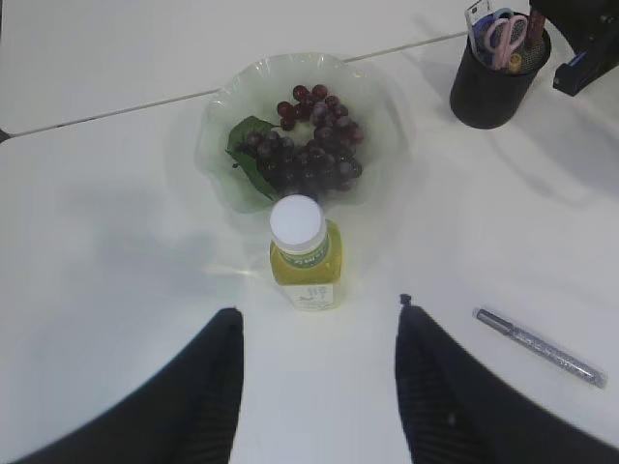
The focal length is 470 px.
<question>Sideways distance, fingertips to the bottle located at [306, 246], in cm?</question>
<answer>left by 0.7 centimeters</answer>
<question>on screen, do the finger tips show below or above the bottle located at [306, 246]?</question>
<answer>below</answer>
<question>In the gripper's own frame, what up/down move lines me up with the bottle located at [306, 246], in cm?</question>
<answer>down by 6.6 centimeters</answer>
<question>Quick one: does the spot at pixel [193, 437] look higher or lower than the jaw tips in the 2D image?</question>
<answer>lower</answer>
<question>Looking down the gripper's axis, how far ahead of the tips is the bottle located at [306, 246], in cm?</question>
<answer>20.2 centimeters</answer>
